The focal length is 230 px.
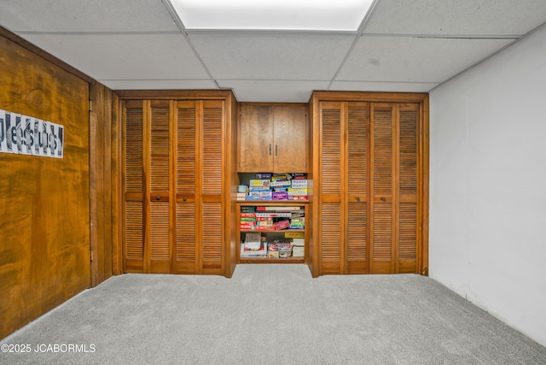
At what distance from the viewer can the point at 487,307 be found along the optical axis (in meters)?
2.05

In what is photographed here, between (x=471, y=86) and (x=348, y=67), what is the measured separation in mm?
1228

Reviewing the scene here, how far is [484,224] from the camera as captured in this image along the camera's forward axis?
6.91ft

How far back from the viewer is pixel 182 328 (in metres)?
1.82

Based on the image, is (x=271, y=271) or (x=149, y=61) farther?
(x=271, y=271)

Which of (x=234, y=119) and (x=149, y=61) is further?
(x=234, y=119)

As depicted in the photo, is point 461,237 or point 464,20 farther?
point 461,237

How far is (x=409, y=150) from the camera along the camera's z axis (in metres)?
2.87

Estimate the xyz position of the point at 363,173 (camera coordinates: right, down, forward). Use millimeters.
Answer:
(1139, -119, 2875)

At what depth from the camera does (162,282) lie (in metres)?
2.62

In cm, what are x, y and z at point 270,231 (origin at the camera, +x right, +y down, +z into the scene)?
(-4, 69, 321)

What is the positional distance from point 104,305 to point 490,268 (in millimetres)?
3554

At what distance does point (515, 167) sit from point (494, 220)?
488mm

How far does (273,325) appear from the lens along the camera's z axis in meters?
1.86

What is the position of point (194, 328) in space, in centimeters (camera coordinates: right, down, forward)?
(-63, 117, 182)

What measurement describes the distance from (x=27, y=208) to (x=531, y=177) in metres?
3.96

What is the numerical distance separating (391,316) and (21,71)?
365 cm

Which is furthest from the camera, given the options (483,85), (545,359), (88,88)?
(88,88)

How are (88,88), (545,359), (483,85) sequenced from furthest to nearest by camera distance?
1. (88,88)
2. (483,85)
3. (545,359)

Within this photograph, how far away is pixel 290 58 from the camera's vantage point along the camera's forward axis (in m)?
2.02

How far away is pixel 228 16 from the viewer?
1.59 meters

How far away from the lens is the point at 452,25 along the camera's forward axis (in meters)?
1.58

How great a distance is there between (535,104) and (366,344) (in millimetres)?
2179
